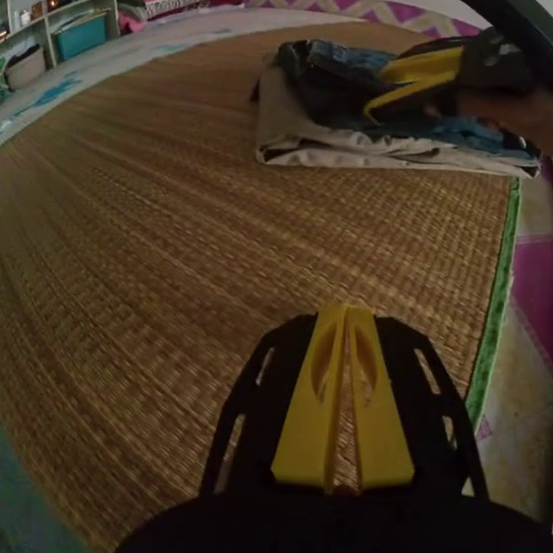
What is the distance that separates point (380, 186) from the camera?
30.4 cm

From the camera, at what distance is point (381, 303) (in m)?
0.220

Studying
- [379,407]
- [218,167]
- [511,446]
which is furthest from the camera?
[218,167]

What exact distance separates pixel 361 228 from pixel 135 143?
36.4 cm

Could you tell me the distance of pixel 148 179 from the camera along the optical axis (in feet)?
1.109

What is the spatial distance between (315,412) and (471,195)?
35.1 centimetres

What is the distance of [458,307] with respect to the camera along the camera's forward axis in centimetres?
21.3

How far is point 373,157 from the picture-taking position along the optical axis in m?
0.316

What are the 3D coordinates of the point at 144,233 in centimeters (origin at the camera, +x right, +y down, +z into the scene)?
(-13.6, -4.4, 28.4)

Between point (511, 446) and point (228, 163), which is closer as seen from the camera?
point (511, 446)

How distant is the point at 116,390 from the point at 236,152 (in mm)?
294

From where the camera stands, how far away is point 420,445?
57mm

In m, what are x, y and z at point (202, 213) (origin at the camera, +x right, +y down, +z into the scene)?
(-0.077, -0.064, 0.293)

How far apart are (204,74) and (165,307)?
59.1cm

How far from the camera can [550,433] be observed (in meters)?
0.153

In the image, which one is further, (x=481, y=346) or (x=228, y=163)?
(x=228, y=163)

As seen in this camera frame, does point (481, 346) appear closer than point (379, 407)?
No

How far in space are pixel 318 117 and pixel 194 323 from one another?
0.244m

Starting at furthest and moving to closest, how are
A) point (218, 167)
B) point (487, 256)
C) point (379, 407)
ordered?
point (218, 167) → point (487, 256) → point (379, 407)

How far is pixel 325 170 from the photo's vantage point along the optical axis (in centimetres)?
32.2

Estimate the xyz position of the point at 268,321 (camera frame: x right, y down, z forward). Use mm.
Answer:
(-7, 34, 219)

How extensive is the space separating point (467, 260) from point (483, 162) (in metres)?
0.190

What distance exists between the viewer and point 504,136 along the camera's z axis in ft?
0.976
